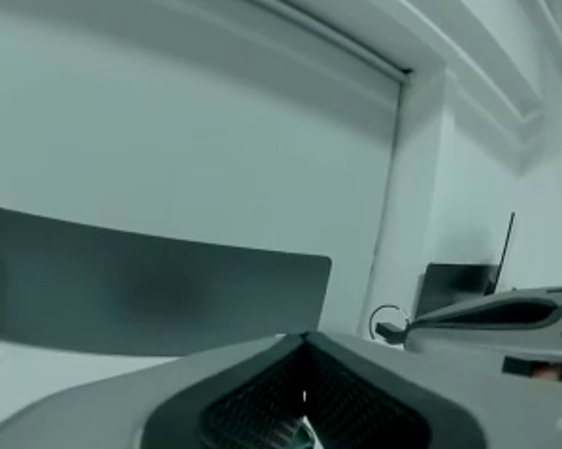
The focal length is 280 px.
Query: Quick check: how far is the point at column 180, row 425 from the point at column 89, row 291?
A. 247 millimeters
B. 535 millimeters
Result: B
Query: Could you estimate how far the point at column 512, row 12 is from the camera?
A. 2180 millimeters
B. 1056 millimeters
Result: B
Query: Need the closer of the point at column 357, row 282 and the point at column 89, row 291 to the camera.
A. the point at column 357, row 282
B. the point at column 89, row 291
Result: B
